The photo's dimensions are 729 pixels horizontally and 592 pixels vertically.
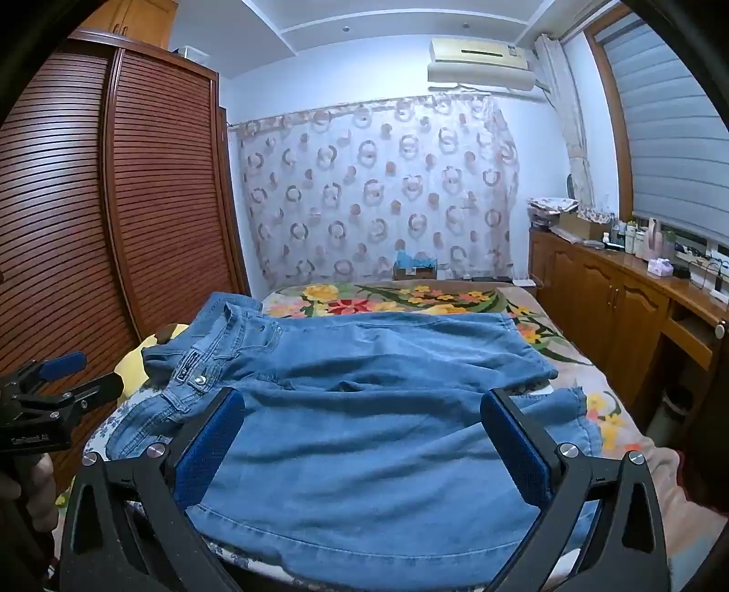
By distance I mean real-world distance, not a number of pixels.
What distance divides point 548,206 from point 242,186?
8.200ft

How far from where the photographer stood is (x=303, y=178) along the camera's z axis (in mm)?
2155

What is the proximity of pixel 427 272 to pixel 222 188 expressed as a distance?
1.517 m

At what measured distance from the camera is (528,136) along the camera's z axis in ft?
5.539

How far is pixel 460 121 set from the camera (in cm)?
177.6

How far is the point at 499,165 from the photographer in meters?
1.829

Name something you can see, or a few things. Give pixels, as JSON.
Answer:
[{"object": "bed", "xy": [606, 410]}]

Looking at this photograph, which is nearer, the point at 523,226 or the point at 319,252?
the point at 523,226

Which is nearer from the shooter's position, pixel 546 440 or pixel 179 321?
pixel 546 440

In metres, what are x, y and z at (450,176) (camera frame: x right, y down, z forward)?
(0.668, -1.022, 1.969)

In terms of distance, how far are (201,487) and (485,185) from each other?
7.626 ft

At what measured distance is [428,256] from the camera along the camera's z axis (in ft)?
7.296

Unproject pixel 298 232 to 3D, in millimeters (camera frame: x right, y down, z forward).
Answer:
(-554, -656, 2326)

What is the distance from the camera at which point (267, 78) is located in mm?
1820

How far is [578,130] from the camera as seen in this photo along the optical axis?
4.259ft

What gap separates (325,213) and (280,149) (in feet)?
2.337

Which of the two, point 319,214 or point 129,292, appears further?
point 319,214

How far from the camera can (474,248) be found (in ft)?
6.911
